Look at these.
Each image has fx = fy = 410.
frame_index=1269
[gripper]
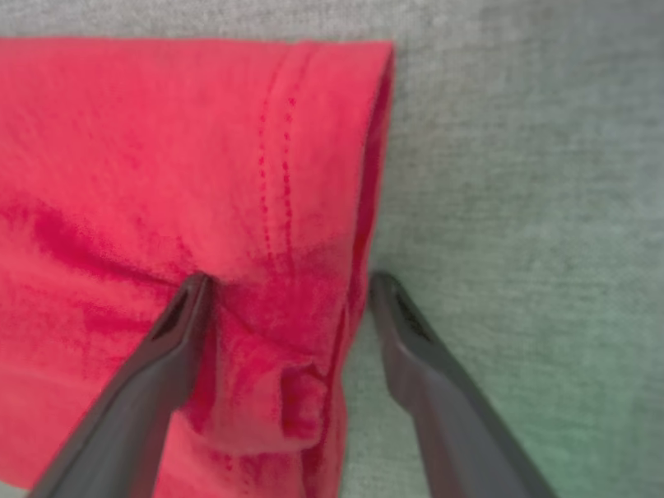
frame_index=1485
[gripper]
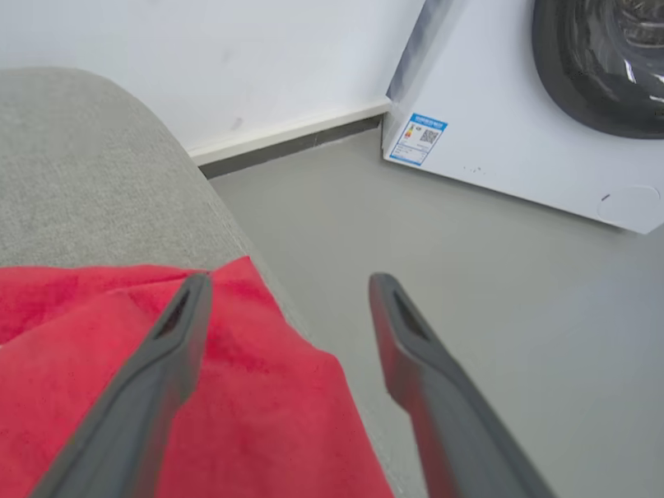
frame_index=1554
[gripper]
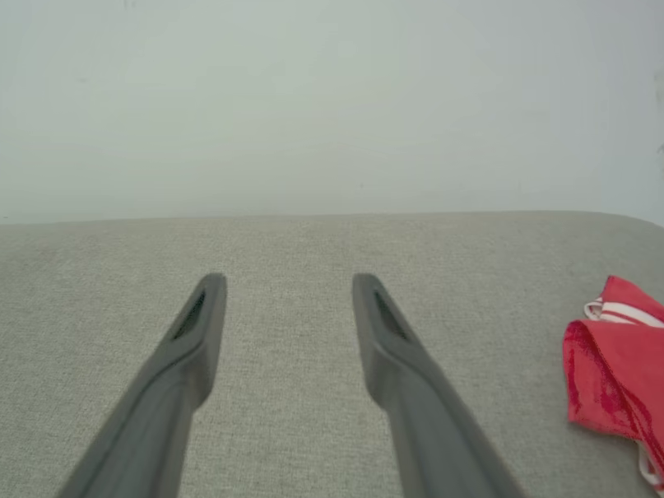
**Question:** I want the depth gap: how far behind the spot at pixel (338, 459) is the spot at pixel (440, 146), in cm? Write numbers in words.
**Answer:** Thirty-nine centimetres

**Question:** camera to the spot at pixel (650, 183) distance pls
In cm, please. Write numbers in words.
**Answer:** Sixty-five centimetres

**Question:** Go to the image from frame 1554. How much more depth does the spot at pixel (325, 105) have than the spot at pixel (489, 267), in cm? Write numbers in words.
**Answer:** Twenty centimetres

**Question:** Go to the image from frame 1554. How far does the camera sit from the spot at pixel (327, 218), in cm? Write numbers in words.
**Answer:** Fifty centimetres

